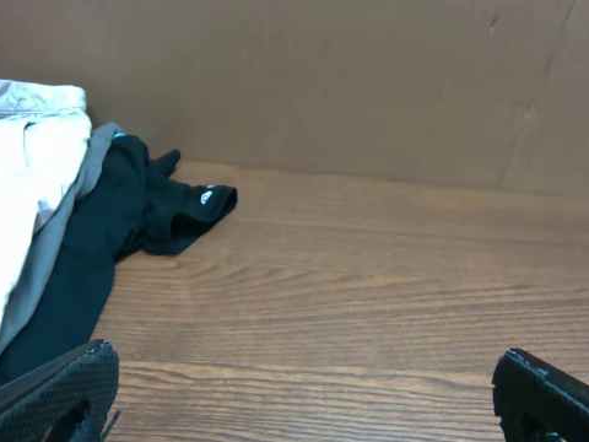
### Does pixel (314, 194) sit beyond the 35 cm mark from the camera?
yep

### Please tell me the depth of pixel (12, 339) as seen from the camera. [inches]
10.6 in

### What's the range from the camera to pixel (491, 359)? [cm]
32.7 cm

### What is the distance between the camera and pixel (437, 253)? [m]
0.461 m

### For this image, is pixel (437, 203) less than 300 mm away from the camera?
nope

